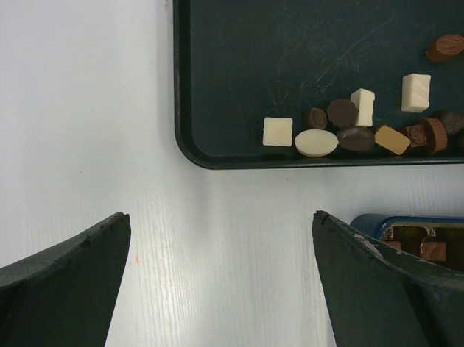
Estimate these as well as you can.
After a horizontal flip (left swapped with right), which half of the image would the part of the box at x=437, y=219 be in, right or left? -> Left.
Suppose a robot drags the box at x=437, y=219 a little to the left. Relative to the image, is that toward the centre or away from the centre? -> Toward the centre.
